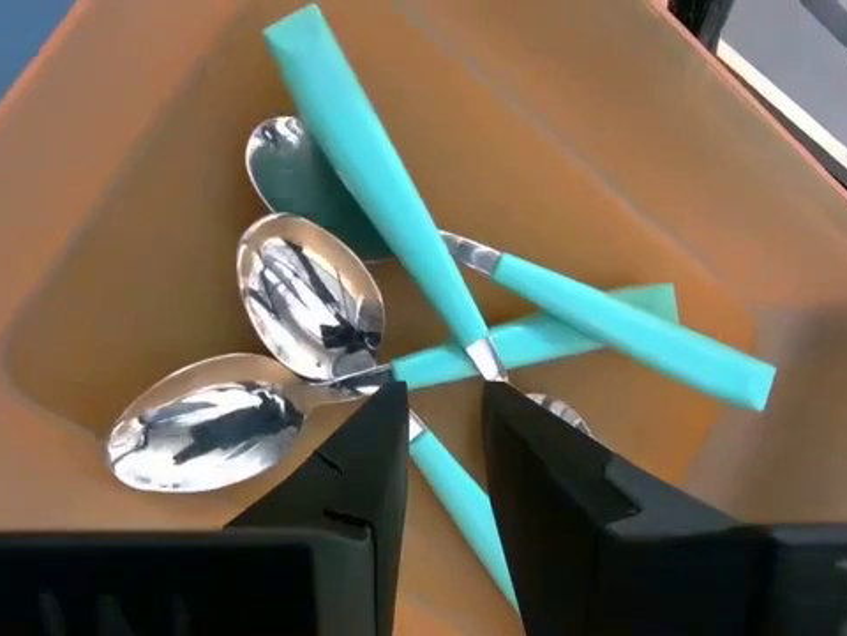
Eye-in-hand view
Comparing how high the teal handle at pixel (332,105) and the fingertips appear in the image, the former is higher.
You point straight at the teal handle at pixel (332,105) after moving 29 millimetres to the left and 55 millimetres up.
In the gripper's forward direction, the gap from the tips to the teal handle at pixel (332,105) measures 68 millimetres.
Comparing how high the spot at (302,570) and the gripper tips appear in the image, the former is lower.
